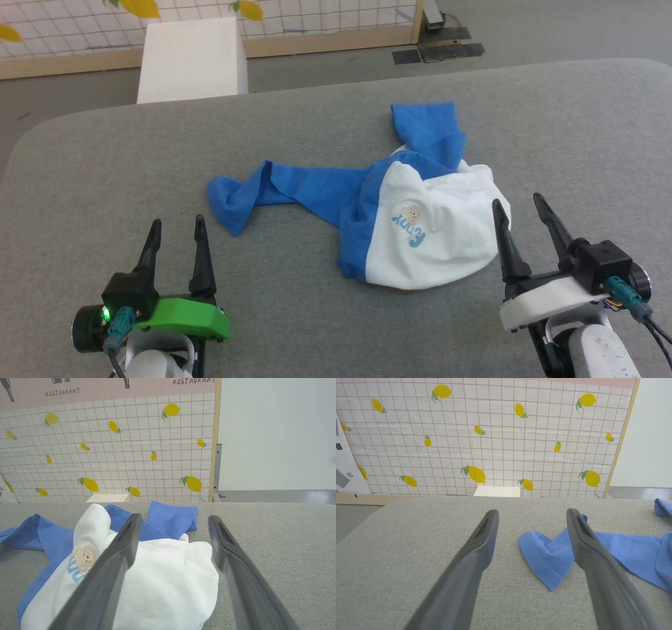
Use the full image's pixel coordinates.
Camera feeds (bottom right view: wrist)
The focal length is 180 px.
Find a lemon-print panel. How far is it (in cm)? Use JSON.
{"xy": [493, 432], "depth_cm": 81.5}
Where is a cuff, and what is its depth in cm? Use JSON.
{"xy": [547, 559], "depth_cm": 22.7}
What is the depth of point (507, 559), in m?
0.251
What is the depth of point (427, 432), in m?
0.806
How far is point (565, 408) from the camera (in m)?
0.772
